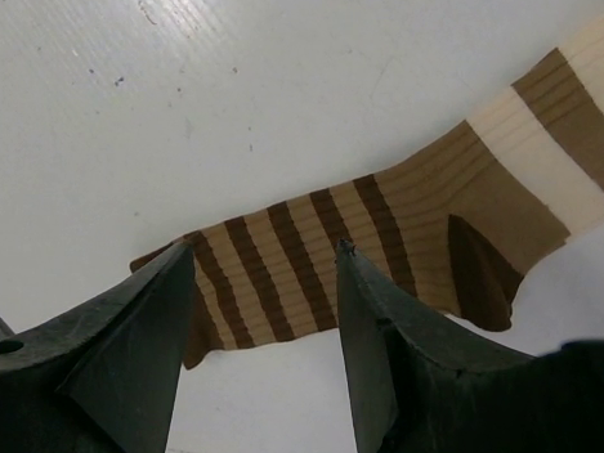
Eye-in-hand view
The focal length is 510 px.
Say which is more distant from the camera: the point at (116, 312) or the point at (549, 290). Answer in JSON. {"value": "point at (549, 290)"}
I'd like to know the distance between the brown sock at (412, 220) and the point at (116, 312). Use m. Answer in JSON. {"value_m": 0.182}
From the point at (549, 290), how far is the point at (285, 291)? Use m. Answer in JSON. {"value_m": 0.135}
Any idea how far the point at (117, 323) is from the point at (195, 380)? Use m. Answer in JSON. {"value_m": 0.256}
